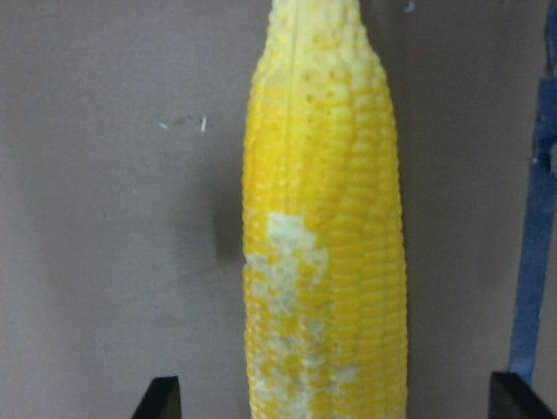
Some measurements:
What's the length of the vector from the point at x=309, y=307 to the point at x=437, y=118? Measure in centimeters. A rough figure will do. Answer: 8
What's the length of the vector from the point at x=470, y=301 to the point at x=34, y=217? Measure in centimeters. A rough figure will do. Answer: 16
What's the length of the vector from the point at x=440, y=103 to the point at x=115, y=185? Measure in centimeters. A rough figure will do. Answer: 11
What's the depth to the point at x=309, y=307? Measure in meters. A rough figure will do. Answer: 0.14
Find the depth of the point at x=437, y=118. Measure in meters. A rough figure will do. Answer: 0.16
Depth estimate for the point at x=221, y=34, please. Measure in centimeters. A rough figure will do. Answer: 16
